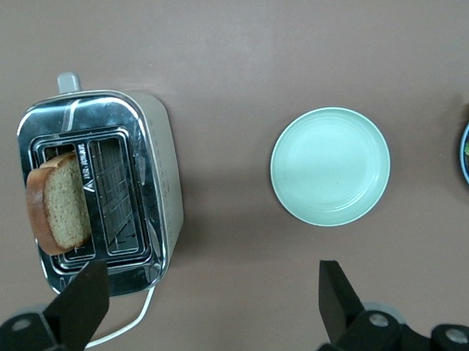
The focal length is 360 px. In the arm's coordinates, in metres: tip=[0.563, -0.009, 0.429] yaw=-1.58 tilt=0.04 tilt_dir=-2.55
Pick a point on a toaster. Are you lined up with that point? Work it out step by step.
Toaster: at (155, 184)
Spot straight below the gripper: (225, 138)
Error right in the image ~ -0.081 m
Error up in the image ~ -0.028 m
Image right, in the arm's axes = (cos(yaw), sin(yaw)) = (cos(-1.58), sin(-1.58)) = (-0.009, -1.000)
Image up, in the arm's axes = (-sin(yaw), cos(yaw)) = (1.000, -0.009)
Move = error right * image right + error up * image up = -0.081 * (-0.009, -1.000) + (-0.028) * (1.000, -0.009) = (-0.027, 0.081) m
Target = tip + move = (0.563, -0.009) + (-0.027, 0.081) = (0.536, 0.072) m
Distance to move = sqrt((-0.027)**2 + 0.081**2) = 0.085 m
Lined up (within 0.02 m)? 0.085 >= 0.02, so no
